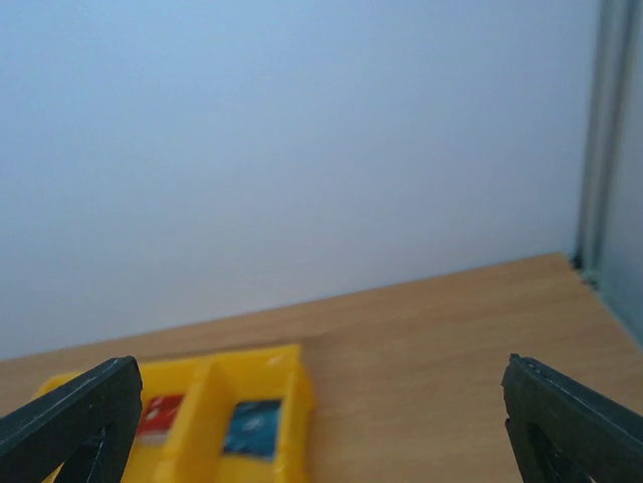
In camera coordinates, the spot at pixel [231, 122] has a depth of four hundred eighty millimetres.
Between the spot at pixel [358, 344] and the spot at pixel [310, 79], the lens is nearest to the spot at pixel [310, 79].
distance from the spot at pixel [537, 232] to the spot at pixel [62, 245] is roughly six hundred ninety-two millimetres
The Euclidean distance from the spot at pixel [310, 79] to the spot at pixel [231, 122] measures one hundred nine millimetres.
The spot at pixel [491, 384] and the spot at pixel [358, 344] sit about one hundred seventy millimetres from each other.
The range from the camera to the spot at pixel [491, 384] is four hundred thirty-two millimetres.
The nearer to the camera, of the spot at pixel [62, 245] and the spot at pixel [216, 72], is the spot at pixel [216, 72].
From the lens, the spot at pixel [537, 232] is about five hundred fifty-three millimetres away.
